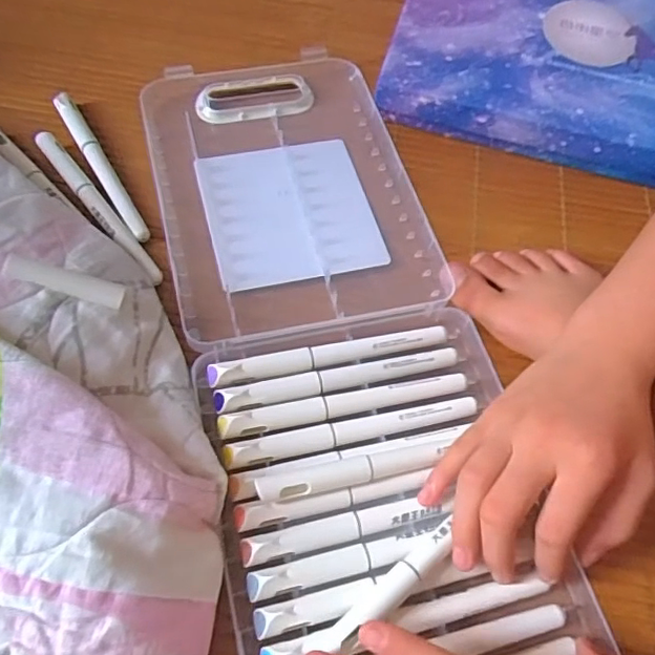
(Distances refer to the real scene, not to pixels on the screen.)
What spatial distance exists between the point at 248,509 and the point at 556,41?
0.38m

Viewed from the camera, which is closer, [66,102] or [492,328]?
[492,328]

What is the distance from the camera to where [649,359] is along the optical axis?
262 mm

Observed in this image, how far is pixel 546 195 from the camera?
15.67 inches

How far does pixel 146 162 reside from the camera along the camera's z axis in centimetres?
38.4

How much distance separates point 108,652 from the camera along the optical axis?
0.679 feet

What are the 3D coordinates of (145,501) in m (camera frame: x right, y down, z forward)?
(-0.072, 0.068, 0.228)

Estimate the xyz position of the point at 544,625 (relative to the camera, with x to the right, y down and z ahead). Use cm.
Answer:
(9.6, 13.2, 25.8)

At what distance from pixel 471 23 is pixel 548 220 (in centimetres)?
15.5

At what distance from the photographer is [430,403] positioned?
306 millimetres

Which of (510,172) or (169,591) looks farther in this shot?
(510,172)

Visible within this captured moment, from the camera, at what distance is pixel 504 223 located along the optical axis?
1.259 ft

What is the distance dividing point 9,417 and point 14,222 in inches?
4.76

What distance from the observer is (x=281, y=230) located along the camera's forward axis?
363mm

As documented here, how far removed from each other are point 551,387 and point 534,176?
0.657ft

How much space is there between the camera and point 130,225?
35.0 centimetres

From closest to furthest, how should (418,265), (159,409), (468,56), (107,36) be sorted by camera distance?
(159,409) < (418,265) < (468,56) < (107,36)

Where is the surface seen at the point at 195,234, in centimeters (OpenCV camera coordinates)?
(-8.1, -5.7, 35.6)

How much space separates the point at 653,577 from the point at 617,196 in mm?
247

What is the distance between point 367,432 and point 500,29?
309mm

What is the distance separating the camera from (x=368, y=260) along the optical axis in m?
0.35

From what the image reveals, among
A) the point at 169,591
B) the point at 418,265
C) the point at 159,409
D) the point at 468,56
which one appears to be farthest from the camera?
the point at 468,56

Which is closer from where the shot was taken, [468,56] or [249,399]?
[249,399]
